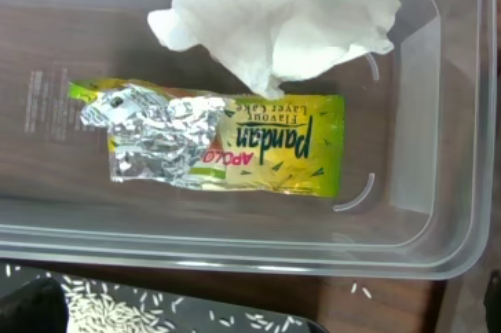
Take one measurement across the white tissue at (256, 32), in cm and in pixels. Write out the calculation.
Actual span ≈ 10.7 cm
Edges: (150, 13), (366, 53)
Apparent span = √((366 - 150)² + (53 - 13)²) = 220 px
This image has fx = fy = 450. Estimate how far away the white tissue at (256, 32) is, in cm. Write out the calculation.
Depth = focal length × actual span / apparent span = 450 × 10.7 / 220 = 21.9 cm
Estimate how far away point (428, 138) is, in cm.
19.9
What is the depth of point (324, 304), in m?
0.25
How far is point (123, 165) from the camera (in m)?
0.23
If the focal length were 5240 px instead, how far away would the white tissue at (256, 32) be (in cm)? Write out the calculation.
Depth = focal length × actual span / apparent span = 5240 × 10.7 / 220 = 254.9 cm
